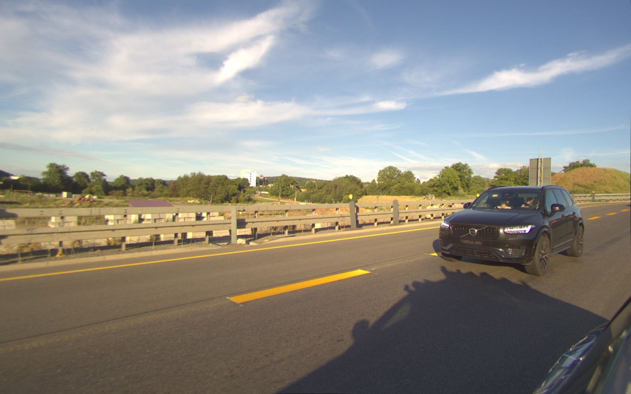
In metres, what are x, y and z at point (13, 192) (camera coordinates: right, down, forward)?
(-69.99, -0.25, 76.76)

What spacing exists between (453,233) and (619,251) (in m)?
5.44

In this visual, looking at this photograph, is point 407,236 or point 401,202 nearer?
point 407,236

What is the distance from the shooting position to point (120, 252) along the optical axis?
805 cm

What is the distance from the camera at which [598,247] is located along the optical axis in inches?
368

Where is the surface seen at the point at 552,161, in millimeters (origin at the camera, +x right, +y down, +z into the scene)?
(25669, -3309, 34648)

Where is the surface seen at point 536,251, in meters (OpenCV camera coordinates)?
(4.05, 1.02, 5.88)

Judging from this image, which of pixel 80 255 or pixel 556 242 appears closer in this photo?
pixel 556 242

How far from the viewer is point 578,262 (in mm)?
7273

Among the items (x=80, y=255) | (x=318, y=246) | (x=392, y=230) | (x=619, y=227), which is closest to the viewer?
(x=80, y=255)

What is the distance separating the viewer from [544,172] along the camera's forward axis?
1385 inches

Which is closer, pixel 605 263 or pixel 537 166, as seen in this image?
pixel 605 263

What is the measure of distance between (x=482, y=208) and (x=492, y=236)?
3.19 feet

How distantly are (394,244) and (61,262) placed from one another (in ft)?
27.3

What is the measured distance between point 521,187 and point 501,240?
7.37 ft

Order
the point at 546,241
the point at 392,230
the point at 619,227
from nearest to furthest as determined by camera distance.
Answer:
the point at 546,241 → the point at 392,230 → the point at 619,227

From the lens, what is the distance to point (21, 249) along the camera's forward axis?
29.0 ft

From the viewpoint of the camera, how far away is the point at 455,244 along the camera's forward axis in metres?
6.90

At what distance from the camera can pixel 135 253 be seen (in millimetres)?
7883

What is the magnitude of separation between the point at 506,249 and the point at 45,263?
9227 millimetres

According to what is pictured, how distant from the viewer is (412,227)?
1496 centimetres

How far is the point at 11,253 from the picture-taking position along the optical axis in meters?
8.61

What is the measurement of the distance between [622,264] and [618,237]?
20.3 feet
